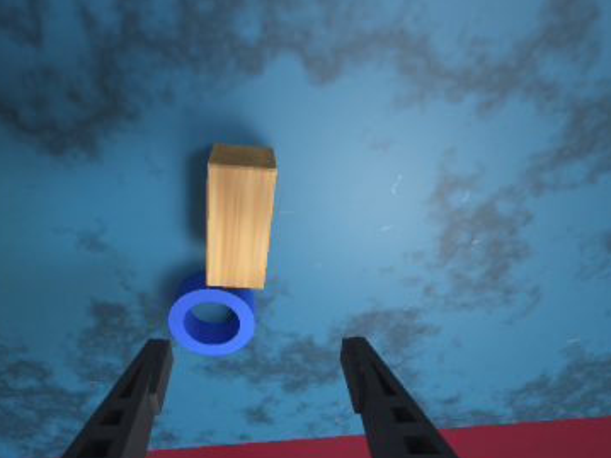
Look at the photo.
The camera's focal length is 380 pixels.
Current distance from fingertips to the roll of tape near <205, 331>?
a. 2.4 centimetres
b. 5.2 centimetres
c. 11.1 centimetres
c.
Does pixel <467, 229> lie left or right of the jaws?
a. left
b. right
b.
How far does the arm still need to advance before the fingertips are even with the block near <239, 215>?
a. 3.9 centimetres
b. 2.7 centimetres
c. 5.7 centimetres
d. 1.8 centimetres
c.
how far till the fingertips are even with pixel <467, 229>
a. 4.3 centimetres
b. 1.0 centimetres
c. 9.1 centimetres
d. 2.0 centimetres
c.
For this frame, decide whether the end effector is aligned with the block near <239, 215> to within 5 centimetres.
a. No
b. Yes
b.
